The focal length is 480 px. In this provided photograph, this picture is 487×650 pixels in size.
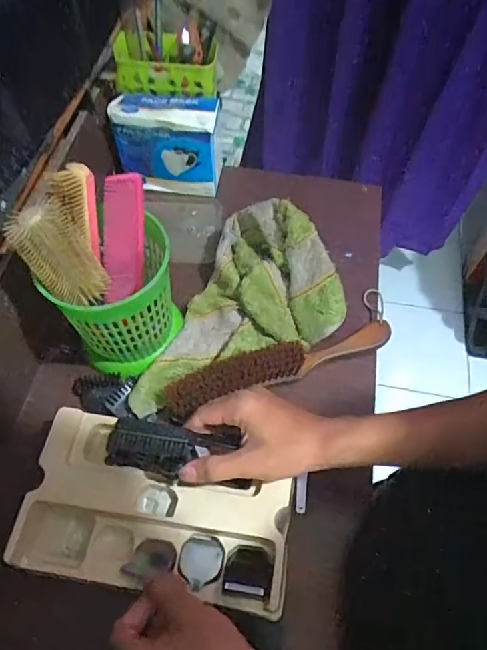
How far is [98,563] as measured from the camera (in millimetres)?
405

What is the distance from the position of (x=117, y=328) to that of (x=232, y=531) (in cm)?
20.6

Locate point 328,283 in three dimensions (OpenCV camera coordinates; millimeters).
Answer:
(94, -45, 526)

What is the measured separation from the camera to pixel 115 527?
0.417 m

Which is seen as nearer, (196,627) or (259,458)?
(196,627)

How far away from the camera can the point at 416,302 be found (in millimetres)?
1556

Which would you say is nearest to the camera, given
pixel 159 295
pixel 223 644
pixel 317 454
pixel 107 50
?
pixel 223 644

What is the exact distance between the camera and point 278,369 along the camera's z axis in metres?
0.494

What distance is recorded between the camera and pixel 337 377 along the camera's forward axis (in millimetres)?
535

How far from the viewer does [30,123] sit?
0.409 metres

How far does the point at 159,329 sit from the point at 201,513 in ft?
0.608

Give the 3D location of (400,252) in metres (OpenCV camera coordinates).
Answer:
(0.523, -0.241, 1.590)

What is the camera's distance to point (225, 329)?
0.550 m

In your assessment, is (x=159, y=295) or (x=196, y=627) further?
(x=159, y=295)

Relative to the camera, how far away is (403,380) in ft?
5.470

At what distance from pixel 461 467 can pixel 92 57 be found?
1.785 feet

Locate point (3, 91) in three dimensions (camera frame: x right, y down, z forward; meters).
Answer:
(-0.184, -0.179, 0.365)

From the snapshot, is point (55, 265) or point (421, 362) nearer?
point (55, 265)

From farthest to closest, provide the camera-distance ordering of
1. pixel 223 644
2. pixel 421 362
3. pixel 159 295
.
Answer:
pixel 421 362
pixel 159 295
pixel 223 644

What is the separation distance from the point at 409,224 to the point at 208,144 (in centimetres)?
85.8

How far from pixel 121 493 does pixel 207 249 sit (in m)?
0.323

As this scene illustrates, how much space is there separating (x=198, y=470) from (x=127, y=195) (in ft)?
0.825

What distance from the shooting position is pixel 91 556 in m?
0.409
